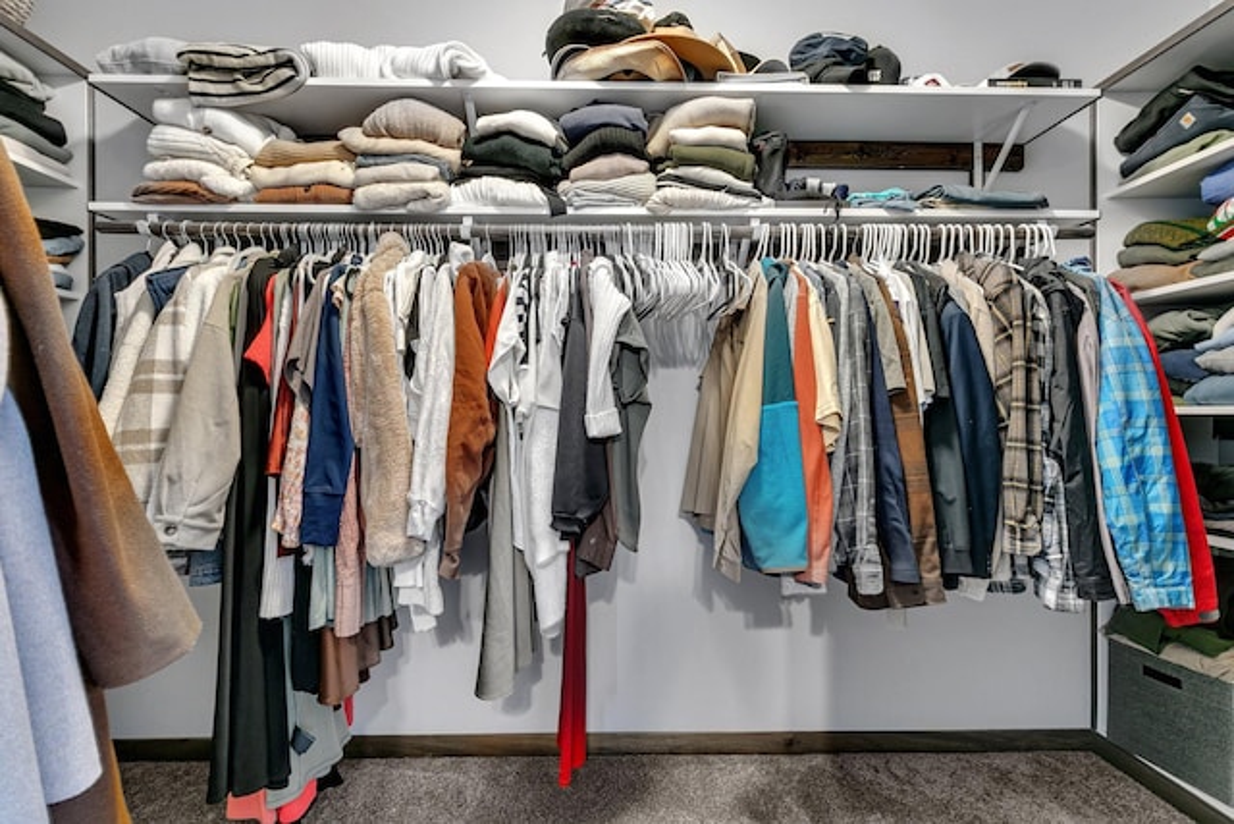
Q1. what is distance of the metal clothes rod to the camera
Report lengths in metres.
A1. 1.80

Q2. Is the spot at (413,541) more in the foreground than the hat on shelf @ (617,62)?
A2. Yep

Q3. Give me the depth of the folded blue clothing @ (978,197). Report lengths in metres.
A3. 1.81

